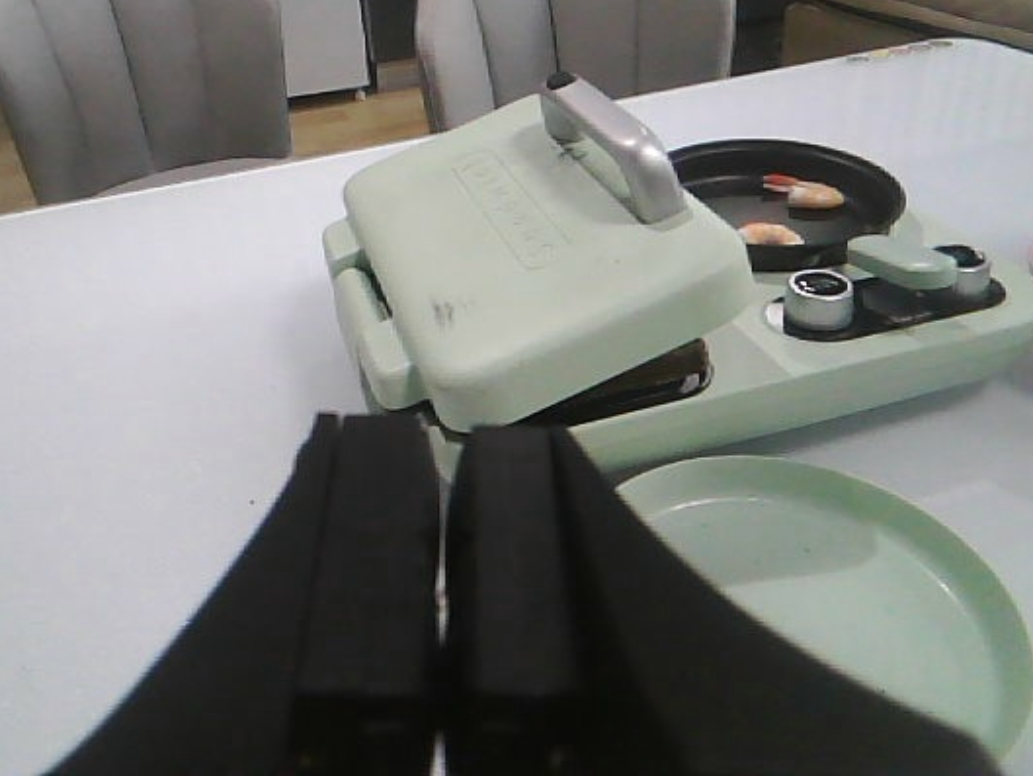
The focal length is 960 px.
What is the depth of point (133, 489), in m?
0.52
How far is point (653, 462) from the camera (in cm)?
47.8
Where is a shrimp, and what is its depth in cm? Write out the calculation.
Position in the image: (805, 194)
Opposite edges: (764, 184), (842, 203)
Apparent size = √((842 - 764)² + (203 - 184)²) = 80 px
True size ≈ 5.2 cm
Distance = focal length × true size / apparent size = 960 × 5.2 / 80 = 62.4 cm
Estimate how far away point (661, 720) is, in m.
0.06
